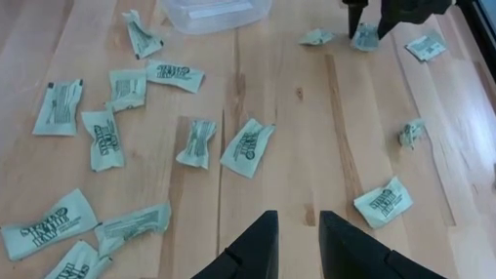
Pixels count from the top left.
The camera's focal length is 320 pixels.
Q1. Poking the pale green Stevia packet at (69, 219) so it drifts away from the pale green paper sweetener packet at (245, 149): right or left side, as the camera sees it?
A1. Right

Q2. Which side of the pale green Stevia packet at (69, 219) do I nudge, right or left, so it ends up closer to the middle of the image?
A2. Left

Q3. Reading the image line by line, starting at the top like a page of text, which of the pale green paper sweetener packet at (245, 149) or the pale green Stevia packet at (69, 219) comes later?
A3. The pale green Stevia packet

